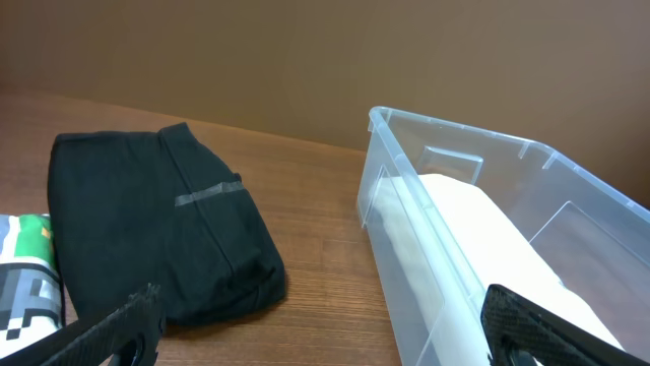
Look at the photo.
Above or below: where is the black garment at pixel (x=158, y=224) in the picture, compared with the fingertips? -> above
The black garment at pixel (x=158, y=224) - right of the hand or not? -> no
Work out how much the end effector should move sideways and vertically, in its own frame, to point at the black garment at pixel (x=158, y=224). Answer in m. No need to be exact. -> 0.15m left, then 0.09m down
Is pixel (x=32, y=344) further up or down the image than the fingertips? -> down
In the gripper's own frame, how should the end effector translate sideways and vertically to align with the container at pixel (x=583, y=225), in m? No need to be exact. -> 0.31m right, then 0.14m down
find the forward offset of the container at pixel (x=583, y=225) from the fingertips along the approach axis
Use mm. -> ~256mm
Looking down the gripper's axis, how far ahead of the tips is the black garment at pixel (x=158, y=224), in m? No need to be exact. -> ~0.17m
